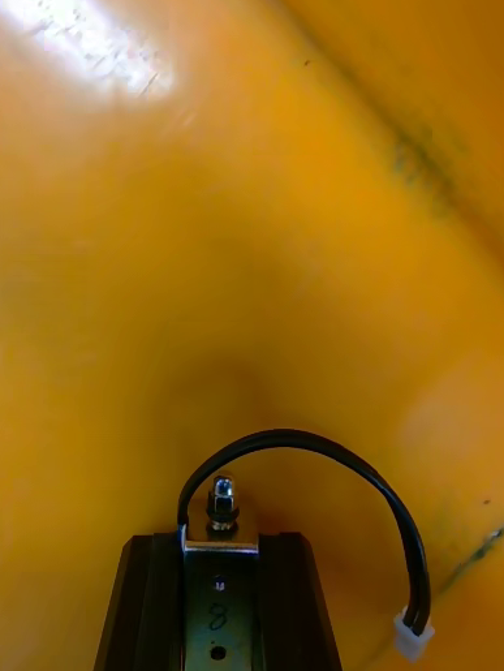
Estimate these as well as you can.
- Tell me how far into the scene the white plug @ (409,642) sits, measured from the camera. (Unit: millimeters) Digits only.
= 125
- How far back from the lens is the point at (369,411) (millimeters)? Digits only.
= 110
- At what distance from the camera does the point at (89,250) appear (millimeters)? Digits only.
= 89
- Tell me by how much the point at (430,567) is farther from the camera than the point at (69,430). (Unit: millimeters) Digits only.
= 26
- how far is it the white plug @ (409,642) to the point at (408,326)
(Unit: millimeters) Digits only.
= 76
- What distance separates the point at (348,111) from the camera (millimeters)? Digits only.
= 93
